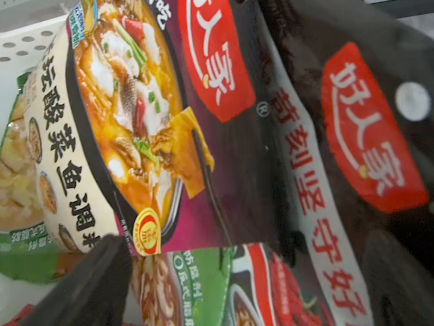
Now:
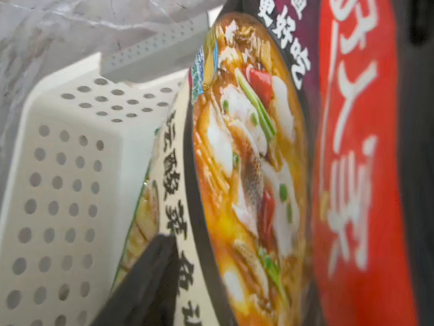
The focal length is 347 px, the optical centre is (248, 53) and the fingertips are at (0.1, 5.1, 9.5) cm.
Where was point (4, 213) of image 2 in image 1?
out of view
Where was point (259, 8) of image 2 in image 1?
out of view
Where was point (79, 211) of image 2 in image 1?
out of view
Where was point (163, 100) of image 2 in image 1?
[23, 49]
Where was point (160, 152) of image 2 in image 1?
[37, 93]
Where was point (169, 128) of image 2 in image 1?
[47, 71]
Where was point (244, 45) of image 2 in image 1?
[120, 1]
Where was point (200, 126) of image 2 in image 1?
[83, 64]
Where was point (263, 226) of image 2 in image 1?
[136, 123]
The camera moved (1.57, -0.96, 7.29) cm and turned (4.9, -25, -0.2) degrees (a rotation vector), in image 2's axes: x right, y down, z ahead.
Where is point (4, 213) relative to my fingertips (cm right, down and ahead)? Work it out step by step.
In image 1: out of view, so can't triangulate
Depth ~ 19.9 cm
Right of the camera ~ -14.0 cm
Down from the camera ~ 8.6 cm
From the fingertips = (right, down, depth) - fingertips = (-14.0, 8.6, 19.9) - (0.1, 5.1, 9.5) = (-14.1, 3.5, 10.4) cm
Between the fingers? no
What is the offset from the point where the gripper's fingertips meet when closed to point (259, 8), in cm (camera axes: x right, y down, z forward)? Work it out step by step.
In image 1: out of view, so can't triangulate
Depth ~ 12.9 cm
Right of the camera = (x - centre x) * depth / focal length = (259 - 248) * 12.9 / 347 = 0.4 cm
Down from the camera = (y - centre y) * depth / focal length = (8 - 53) * 12.9 / 347 = -1.7 cm
From the fingertips = (right, down, depth) - fingertips = (0.4, -1.7, 12.9) - (0.1, 5.1, 9.5) = (0.3, -6.8, 3.4) cm
Between the fingers? no
